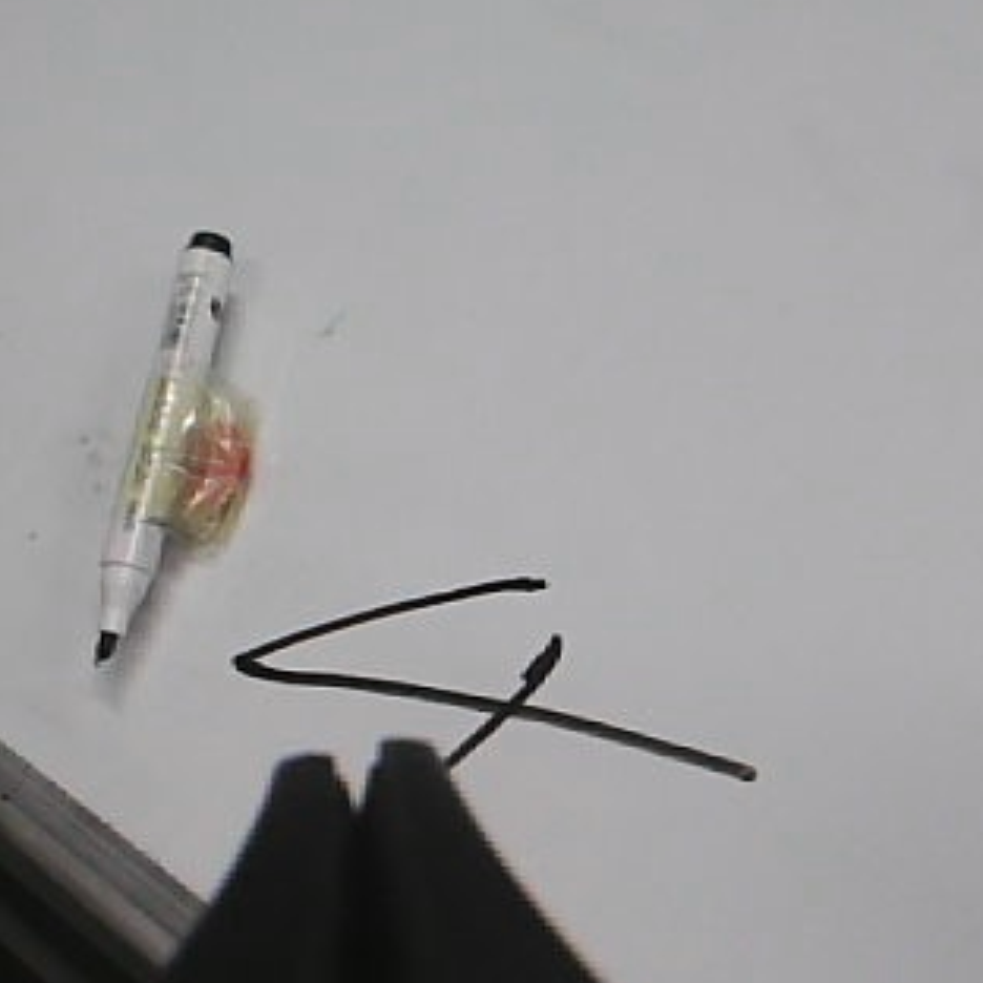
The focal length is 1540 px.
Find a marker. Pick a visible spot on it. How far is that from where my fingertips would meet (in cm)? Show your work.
Where the fingertips would meet: pixel (372, 863), depth ≈ 11.7 cm
Marker: pixel (149, 486), depth ≈ 42.7 cm
Ahead = object depth - fingertip depth = 42.7 - 11.7 = 31.0 cm
Right of the fingertips ≈ -6.0 cm
Down from the fingertips ≈ -2.0 cm
Distance = sqrt(ahead^2 + right^2 + down^2) = sqrt(31.0^2 + (-6.0)^2 + (-2.0)^2) = 31.6 cm
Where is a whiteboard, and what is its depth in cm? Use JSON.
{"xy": [773, 165], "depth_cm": 41.3}
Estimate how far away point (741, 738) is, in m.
0.35
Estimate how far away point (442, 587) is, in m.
0.40
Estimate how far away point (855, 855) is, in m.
0.33
